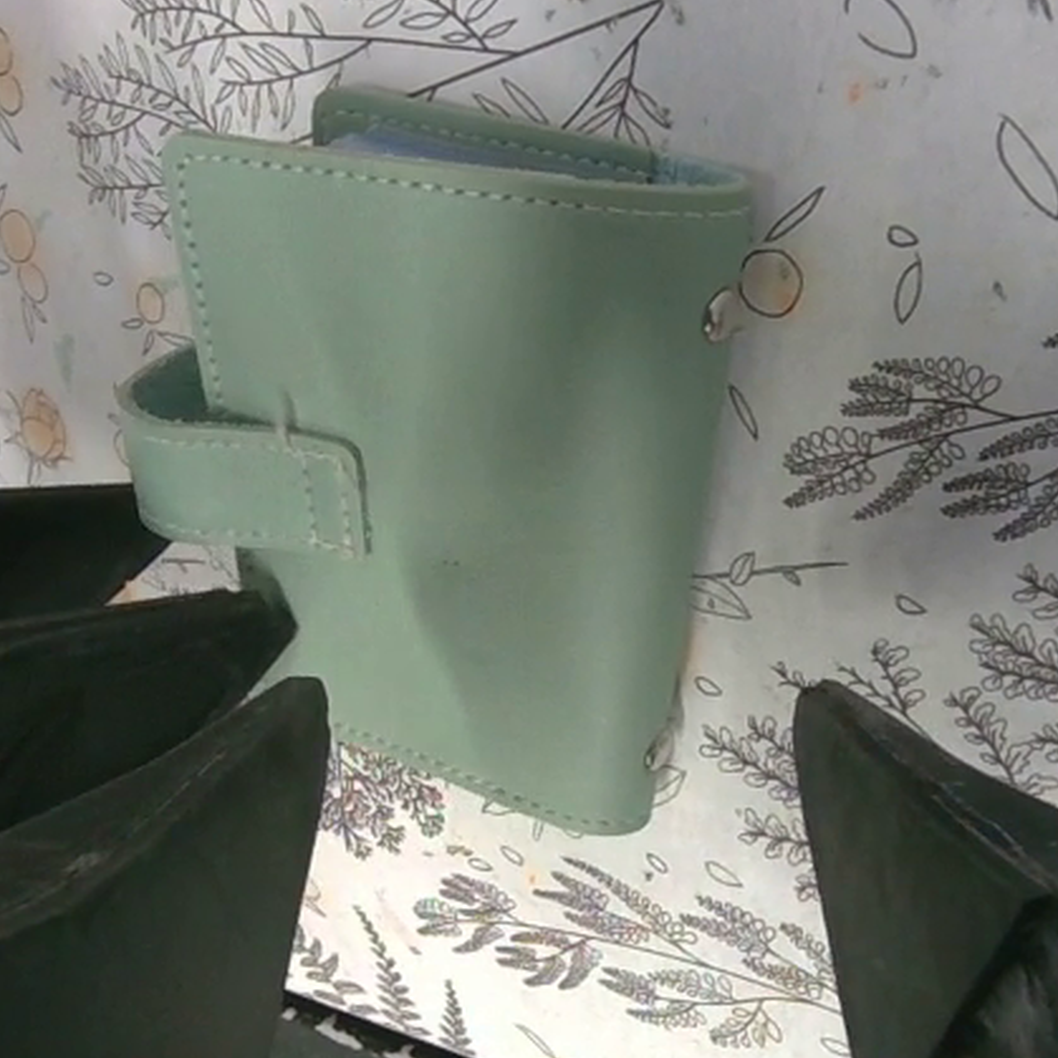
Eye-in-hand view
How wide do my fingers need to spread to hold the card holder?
Around 9.4 centimetres across.
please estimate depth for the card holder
Depth: 15.3 centimetres.
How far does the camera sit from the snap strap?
Approximately 16.9 centimetres.
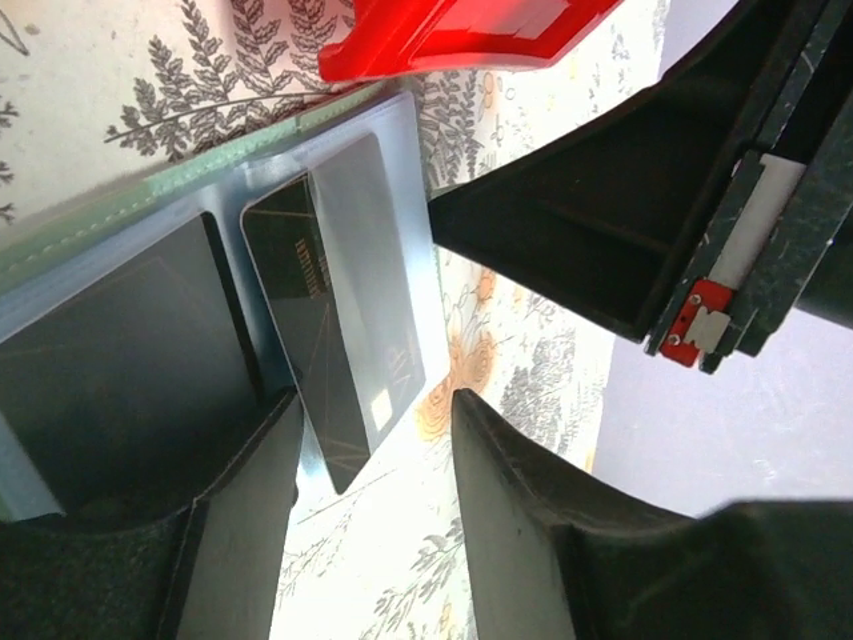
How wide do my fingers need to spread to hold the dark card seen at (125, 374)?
Around 4.9 centimetres across.
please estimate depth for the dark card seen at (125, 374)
Depth: 10.5 centimetres.
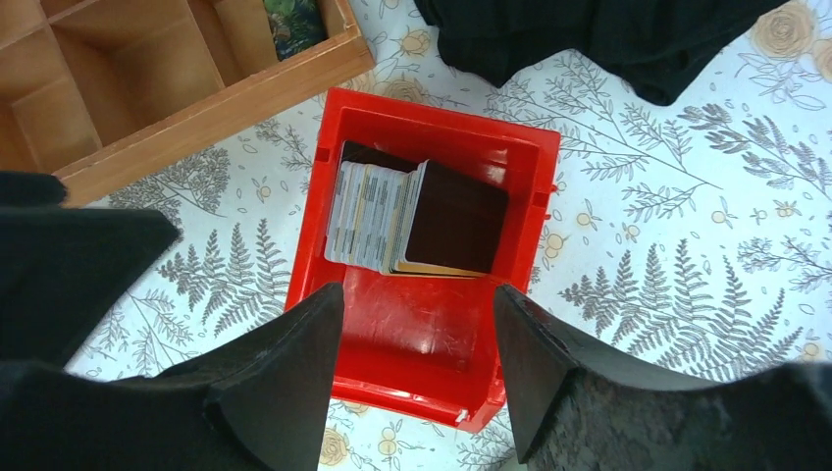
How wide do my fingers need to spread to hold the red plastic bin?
Around 11.7 centimetres across.
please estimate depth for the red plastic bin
Depth: 28.4 centimetres.
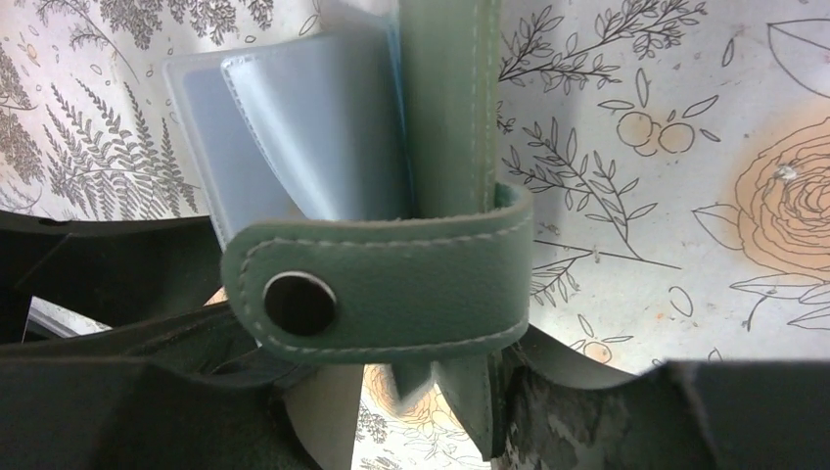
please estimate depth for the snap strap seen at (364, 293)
Depth: 6.4 centimetres.
